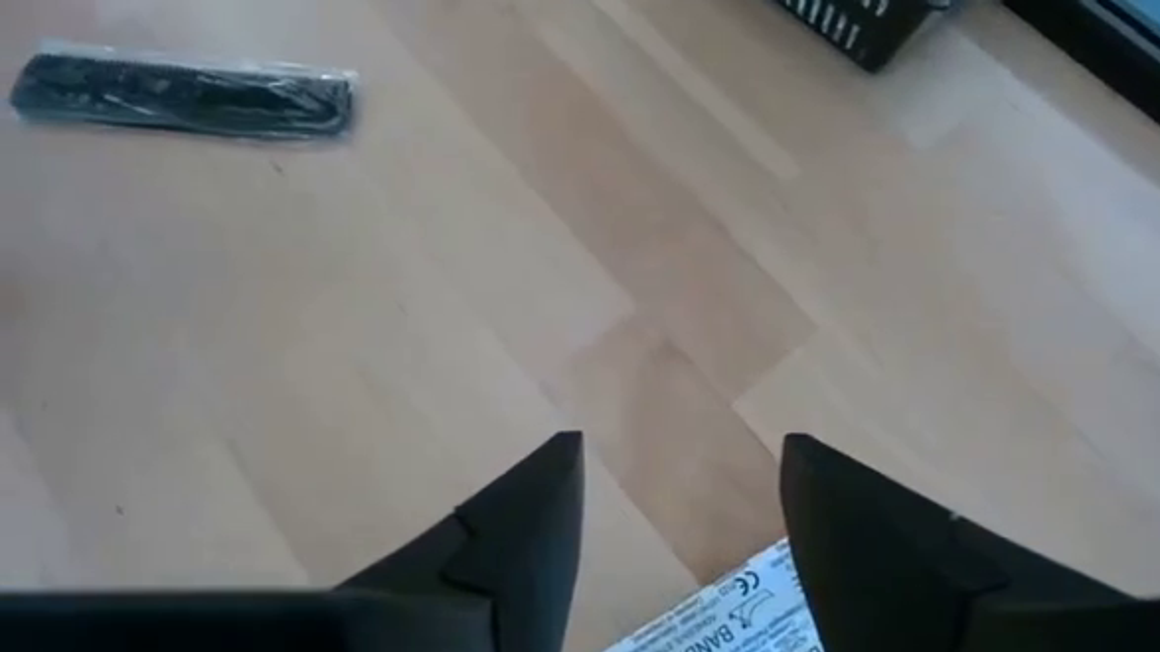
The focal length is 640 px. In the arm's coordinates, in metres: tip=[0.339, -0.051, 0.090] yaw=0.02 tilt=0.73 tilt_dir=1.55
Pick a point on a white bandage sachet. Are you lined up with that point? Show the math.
White bandage sachet: at (714, 643)
Where the gripper would land if it went straight down: (648, 529)
Gap right in the picture ~ 0.020 m
Gap up in the picture ~ -0.034 m
Picture right, in the arm's axes = (cos(yaw), sin(yaw)) = (cos(0.02), sin(0.02)) = (1.000, 0.020)
Picture up, in the arm's axes = (-sin(yaw), cos(yaw)) = (-0.020, 1.000)
Move = gap right * picture right + gap up * picture up = 0.020 * (1.000, 0.020) + (-0.034) * (-0.020, 1.000) = (0.021, -0.034) m
Target = tip + move = (0.339, -0.051) + (0.021, -0.034) = (0.360, -0.085) m
Distance to move = sqrt(0.021**2 + (-0.034)**2) = 0.040 m
Lined up (within 0.02 m)? 0.040 >= 0.02, so no
